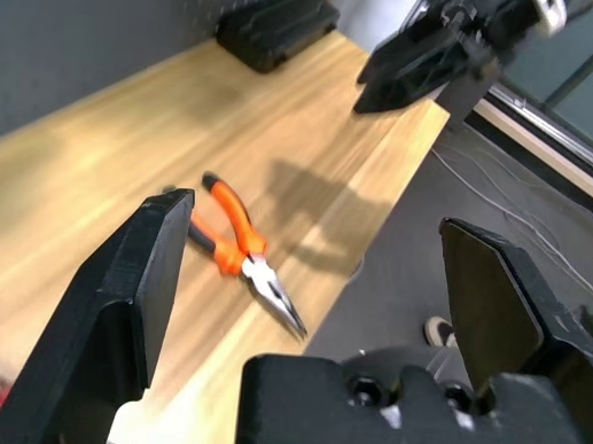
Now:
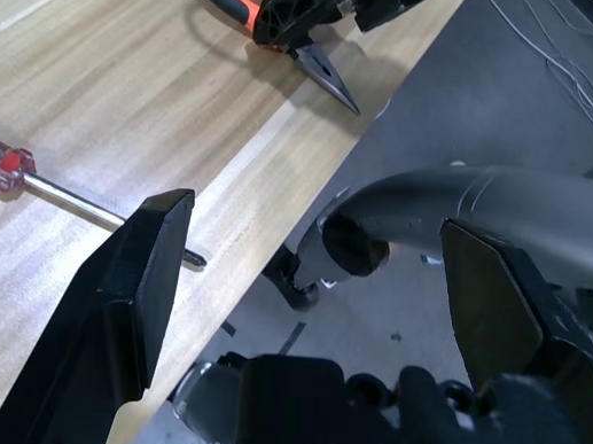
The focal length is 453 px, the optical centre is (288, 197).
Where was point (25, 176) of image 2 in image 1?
hidden
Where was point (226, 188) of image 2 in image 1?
[192, 399]
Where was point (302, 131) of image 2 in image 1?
[259, 337]
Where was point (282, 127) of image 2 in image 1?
[242, 336]
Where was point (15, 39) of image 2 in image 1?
[21, 280]
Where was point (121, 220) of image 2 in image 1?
hidden
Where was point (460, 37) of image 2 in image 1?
[422, 199]
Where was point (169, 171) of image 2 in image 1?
hidden
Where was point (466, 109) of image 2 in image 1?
[437, 264]
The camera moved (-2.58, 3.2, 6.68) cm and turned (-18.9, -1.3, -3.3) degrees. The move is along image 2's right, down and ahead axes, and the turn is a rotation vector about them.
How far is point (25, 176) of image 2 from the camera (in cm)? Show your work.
In image 1: hidden, so can't triangulate
Estimated depth ≈ 22.8 cm
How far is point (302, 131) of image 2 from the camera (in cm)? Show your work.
In image 1: (259, 337)
Lens distortion: small
Without the rotation = (259, 337) rotated by (18.9, 1.3, 3.3) degrees = (267, 182)
Parallax in y = 182 - 131 = 51 px
Pixels from centre = 182 - 197 = -15 px
Depth = (focal length · move down - pixels from centre · move ahead) / parallax = (453 · 3.2 - (-15) · 6.68) / 51 = (1449.6 - (-100.2)) / 51 = 1549.8 / 51 = 30.4 cm
